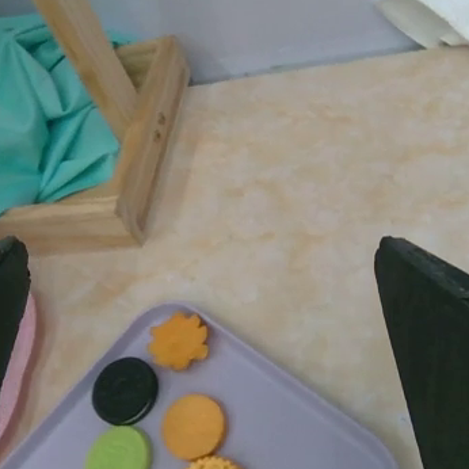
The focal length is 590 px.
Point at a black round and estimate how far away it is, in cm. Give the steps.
Location: (126, 380)
Edge pixels: (125, 358), (125, 424)
Span in the image = 424 - 358 = 66 px
True span ≈ 4.4 cm
Depth = focal length * true span / span in the image = 590 * 4.4 / 66 = 39.3 cm
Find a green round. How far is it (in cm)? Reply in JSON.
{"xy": [118, 456], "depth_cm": 37.3}
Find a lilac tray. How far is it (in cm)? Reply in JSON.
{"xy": [298, 445], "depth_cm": 34.9}
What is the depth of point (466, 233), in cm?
40.9
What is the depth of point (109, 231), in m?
0.489
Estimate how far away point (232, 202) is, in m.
0.502
